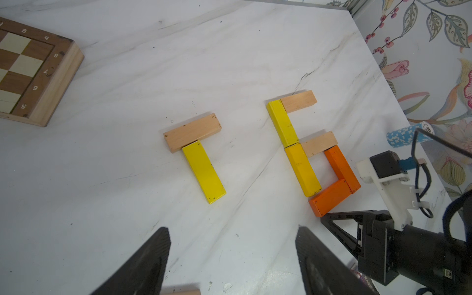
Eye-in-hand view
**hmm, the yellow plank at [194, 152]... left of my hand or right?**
Left.

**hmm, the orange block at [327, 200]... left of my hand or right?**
Right.

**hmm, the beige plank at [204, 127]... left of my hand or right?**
Left.

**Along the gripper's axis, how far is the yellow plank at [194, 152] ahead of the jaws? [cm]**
16.0 cm.

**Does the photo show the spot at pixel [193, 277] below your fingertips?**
Yes.

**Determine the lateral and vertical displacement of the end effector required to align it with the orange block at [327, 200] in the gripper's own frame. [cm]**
16.6 cm right, 12.9 cm down.

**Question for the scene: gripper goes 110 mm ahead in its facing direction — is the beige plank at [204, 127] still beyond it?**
Yes.

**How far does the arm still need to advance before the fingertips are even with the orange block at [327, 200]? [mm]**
158 mm.

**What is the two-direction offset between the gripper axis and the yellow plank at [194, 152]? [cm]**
6.1 cm left, 3.8 cm down.

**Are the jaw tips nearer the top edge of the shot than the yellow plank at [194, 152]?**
No.

